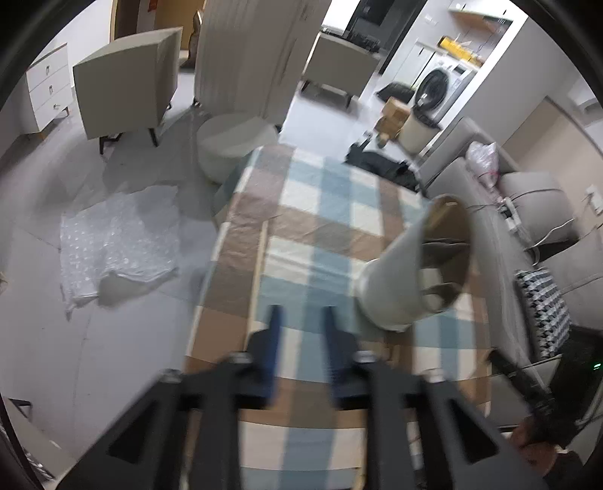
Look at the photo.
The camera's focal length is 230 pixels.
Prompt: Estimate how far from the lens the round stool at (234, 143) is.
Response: approximately 0.630 metres

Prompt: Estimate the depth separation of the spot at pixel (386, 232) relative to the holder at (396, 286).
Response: approximately 0.163 metres

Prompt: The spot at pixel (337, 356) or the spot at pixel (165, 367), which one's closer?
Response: the spot at pixel (337, 356)

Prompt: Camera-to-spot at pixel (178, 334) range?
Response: approximately 0.517 metres

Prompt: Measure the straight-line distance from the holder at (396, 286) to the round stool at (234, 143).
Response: approximately 0.625 metres

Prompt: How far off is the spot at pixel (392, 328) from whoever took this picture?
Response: approximately 0.298 metres

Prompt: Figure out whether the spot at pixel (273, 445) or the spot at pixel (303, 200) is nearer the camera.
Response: the spot at pixel (273, 445)

